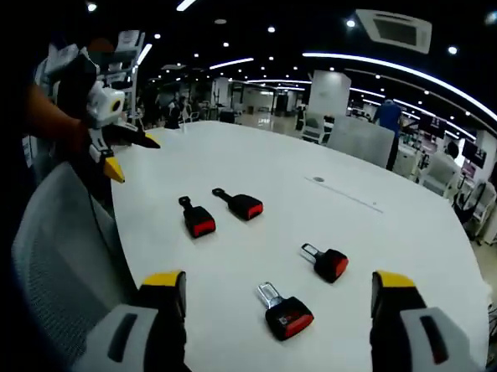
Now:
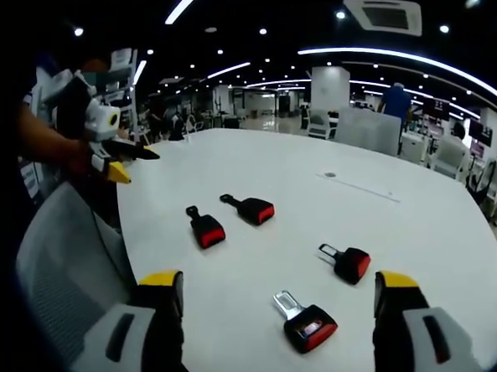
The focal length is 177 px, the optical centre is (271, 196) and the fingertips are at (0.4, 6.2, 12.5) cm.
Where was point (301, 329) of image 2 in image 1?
[281, 318]
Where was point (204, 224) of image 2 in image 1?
[195, 214]
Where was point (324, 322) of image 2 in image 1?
[302, 313]
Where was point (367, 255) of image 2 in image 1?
[345, 258]
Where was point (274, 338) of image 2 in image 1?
[256, 325]
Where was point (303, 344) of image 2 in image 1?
[282, 332]
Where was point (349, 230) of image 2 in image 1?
[332, 232]
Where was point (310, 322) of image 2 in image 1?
[289, 312]
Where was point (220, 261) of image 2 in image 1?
[209, 252]
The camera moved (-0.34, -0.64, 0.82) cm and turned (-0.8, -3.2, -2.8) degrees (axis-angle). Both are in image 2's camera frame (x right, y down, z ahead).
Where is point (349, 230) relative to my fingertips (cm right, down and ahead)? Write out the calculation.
Match in image 1: (332, 232)
Lens distortion: small
Without the rotation = (332, 232) rotated by (0.8, 3.2, 2.8) degrees = (341, 233)
Shift in x = 341 - 349 = -8 px, too small to triangulate
Estimated depth ≈ 32.8 cm
Right of the camera ≈ 15.8 cm
Down from the camera ≈ 7.0 cm
From the fingertips = (right, down, depth) - fingertips = (15.8, 7.0, 32.8) - (0.4, 6.2, 12.5) = (15.4, 0.8, 20.3) cm
Would closing now pinch that exact spot? no
